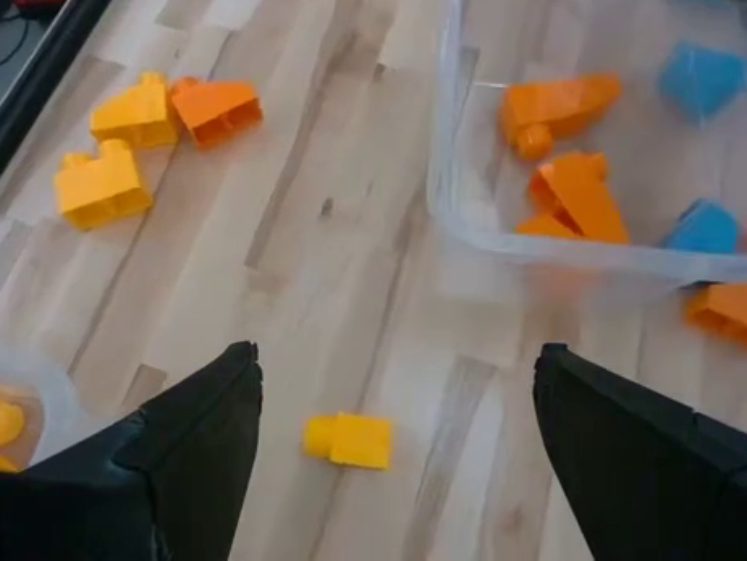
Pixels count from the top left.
**To pan the camera from the small yellow block @ (345, 437) toward the blue block @ (705, 231), which way should it not turn, left or right?**
left

**If the blue block @ (705, 231) rolls and bumps the small yellow block @ (345, 437), does the small yellow block @ (345, 437) get pushed right or left as the camera sees it?**
left

